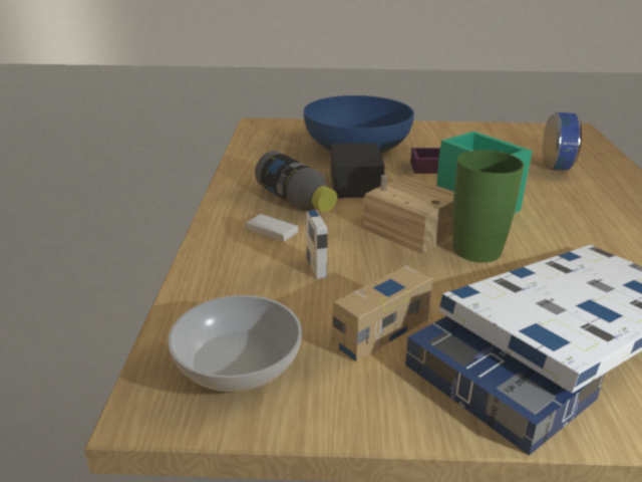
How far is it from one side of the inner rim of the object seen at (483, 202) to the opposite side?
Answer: 6.6 centimetres
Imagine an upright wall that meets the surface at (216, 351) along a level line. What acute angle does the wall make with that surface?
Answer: 90 deg
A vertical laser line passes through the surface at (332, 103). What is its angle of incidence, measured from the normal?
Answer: 84 deg
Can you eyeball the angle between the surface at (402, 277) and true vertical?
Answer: 90 deg
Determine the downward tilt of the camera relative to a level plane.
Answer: 29 deg
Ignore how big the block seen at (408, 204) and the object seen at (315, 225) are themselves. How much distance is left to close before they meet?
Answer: 9.0 centimetres
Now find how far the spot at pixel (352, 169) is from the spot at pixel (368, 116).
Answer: 27.1 centimetres
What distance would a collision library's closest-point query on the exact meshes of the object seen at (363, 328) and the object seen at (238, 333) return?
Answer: 3.1 centimetres
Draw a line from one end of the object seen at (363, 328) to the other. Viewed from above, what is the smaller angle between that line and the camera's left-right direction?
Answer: 41 deg
